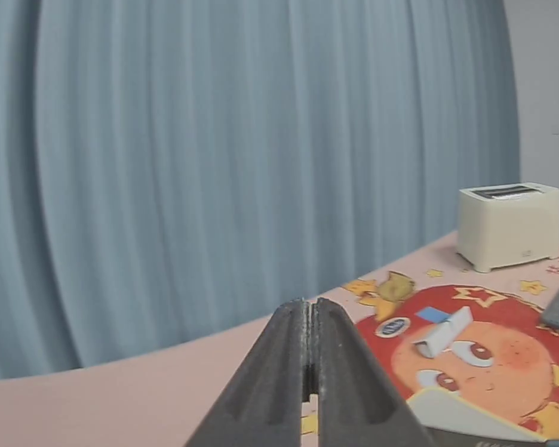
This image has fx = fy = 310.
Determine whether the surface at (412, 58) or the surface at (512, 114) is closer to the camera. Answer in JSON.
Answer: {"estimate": "surface at (412, 58)"}
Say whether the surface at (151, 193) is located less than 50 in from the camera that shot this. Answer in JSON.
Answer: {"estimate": true}
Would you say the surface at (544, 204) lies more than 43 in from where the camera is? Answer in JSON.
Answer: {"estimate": false}
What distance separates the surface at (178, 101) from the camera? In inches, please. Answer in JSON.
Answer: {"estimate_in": 33.4}
